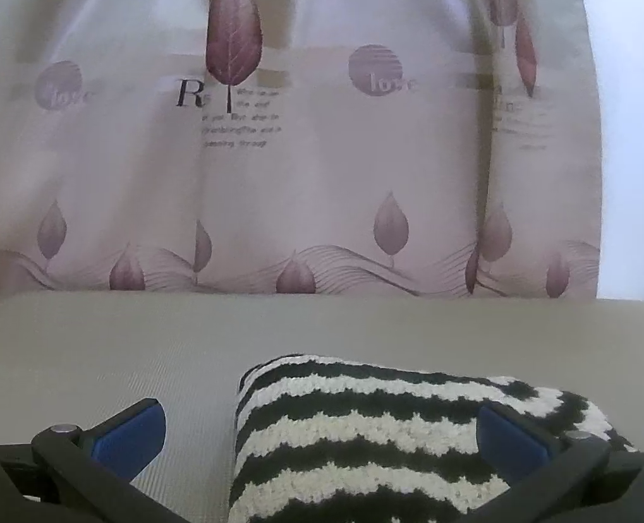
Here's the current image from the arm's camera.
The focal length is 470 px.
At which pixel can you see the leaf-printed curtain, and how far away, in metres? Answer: (234, 124), 0.596 meters
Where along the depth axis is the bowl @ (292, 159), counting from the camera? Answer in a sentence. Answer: The camera can't see the bowl from here.
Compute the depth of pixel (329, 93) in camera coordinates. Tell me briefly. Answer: Close to 0.639 meters.
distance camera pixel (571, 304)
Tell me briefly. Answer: 0.712 meters, roughly.
